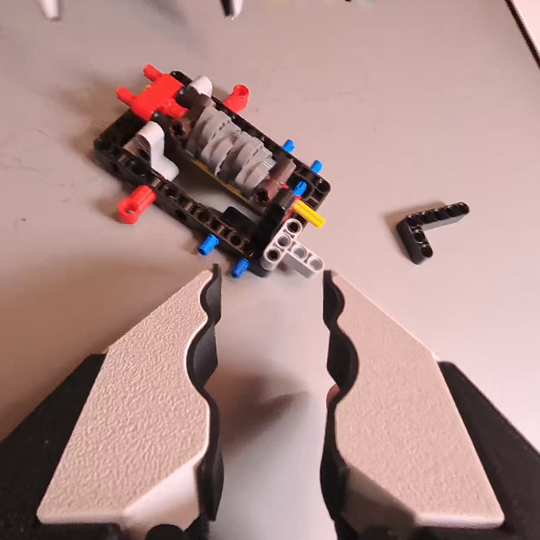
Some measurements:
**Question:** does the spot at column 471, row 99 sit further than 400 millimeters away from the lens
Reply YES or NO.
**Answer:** NO

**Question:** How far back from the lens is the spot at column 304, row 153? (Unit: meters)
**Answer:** 0.21 meters

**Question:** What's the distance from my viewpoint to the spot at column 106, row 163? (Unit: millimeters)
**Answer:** 176 millimeters

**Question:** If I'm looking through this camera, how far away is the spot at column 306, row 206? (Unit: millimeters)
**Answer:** 173 millimeters

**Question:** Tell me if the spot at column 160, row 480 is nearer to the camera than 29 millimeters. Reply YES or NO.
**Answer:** NO

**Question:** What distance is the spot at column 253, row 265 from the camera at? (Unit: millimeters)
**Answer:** 173 millimeters

